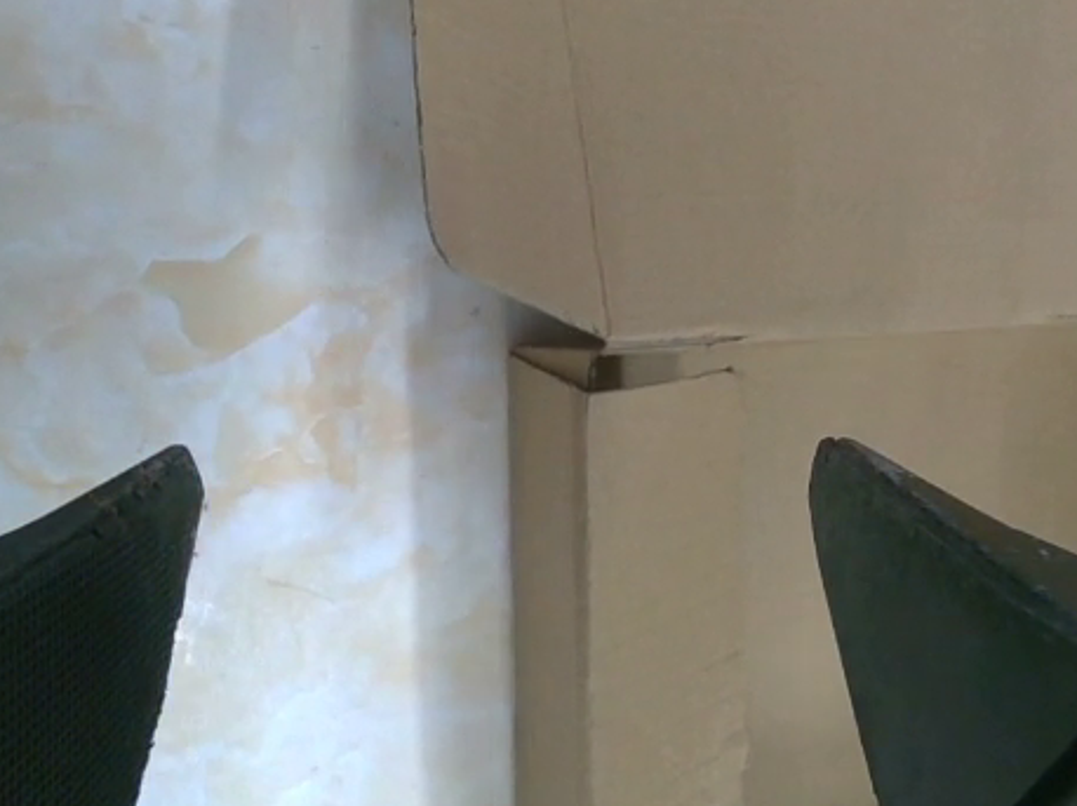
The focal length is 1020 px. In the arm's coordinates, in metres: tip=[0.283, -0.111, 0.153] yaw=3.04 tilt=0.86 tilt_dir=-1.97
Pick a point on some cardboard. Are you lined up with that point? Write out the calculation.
Cardboard: at (920, 50)
Spot straight below the gripper: (345, 374)
Gap right in the image ~ 0.158 m
Gap up in the image ~ 0.093 m
Image right, in the arm's axes = (cos(yaw), sin(yaw)) = (cos(3.04), sin(3.04)) = (-0.995, 0.101)
Image up, in the arm's axes = (-sin(yaw), cos(yaw)) = (-0.101, -0.995)
Move = gap right * image right + gap up * image up = 0.158 * (-0.995, 0.101) + 0.093 * (-0.101, -0.995) = (-0.167, -0.077) m
Target = tip + move = (0.283, -0.111) + (-0.167, -0.077) = (0.116, -0.188) m
Distance to move = sqrt((-0.167)**2 + (-0.077)**2) = 0.184 m
Lined up (within 0.02 m)? 0.184 >= 0.02, so no
